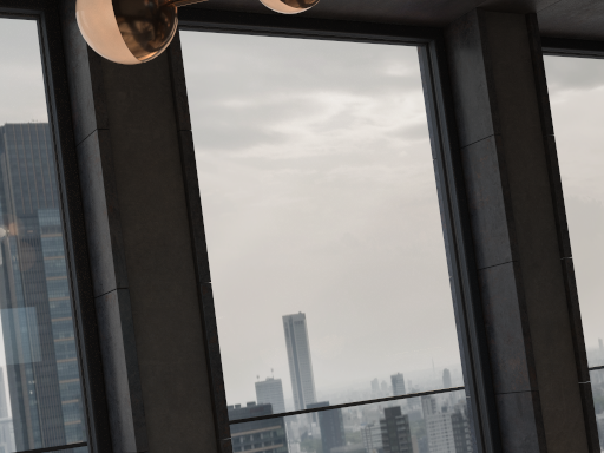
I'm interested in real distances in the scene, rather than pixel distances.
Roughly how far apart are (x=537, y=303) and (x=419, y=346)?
59 centimetres

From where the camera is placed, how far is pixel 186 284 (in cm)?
399

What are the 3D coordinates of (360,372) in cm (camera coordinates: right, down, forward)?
(26, 65, 461)

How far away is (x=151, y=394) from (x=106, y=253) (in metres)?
0.55

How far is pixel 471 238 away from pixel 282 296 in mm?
1072

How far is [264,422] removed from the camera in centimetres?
433

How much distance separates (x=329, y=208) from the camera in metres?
4.70

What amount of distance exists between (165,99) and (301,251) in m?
0.93

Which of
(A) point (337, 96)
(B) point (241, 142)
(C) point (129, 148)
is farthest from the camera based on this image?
(A) point (337, 96)

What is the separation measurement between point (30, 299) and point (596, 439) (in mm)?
2680

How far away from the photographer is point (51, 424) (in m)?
3.89

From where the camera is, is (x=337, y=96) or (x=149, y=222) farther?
(x=337, y=96)

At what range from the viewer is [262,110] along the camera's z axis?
182 inches

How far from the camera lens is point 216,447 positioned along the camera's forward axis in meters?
3.91

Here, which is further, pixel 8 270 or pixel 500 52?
pixel 500 52

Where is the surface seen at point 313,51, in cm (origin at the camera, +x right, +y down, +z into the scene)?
(5, -79, 482)

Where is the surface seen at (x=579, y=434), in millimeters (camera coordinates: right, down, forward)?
(1315, 983, 4831)

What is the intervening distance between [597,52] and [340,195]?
1910 mm

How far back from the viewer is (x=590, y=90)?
5684mm

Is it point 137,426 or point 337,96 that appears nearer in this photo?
point 137,426

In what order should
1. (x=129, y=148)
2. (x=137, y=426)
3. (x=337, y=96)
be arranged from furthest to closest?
1. (x=337, y=96)
2. (x=129, y=148)
3. (x=137, y=426)

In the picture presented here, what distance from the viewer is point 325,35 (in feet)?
16.0

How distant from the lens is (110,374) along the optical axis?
12.9ft
